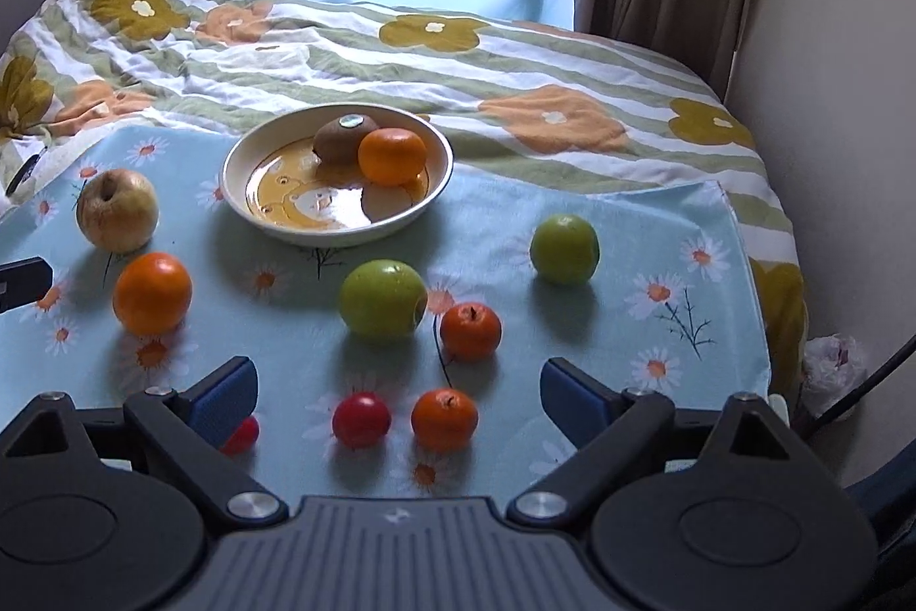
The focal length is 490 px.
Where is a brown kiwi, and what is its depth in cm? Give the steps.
Pixel: (343, 138)
Edges: (324, 162), (358, 114)
Apparent span = √((358 - 324)² + (162 - 114)²) = 59 px
True span ≈ 5.4 cm
Distance = focal length · true span / apparent span = 490 · 5.4 / 59 = 44.8 cm
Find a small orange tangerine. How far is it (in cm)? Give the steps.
Pixel: (444, 419)
Edges: (412, 429), (478, 412)
Apparent span = √((478 - 412)² + (429 - 412)²) = 68 px
True span ≈ 3.7 cm
Distance = focal length · true span / apparent span = 490 · 3.7 / 68 = 26.7 cm
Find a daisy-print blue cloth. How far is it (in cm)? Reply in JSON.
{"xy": [621, 330], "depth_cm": 32.2}
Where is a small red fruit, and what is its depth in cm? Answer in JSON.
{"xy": [361, 419], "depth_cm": 25.5}
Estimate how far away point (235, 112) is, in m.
0.924
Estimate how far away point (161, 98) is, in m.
1.006
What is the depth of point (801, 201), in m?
0.802
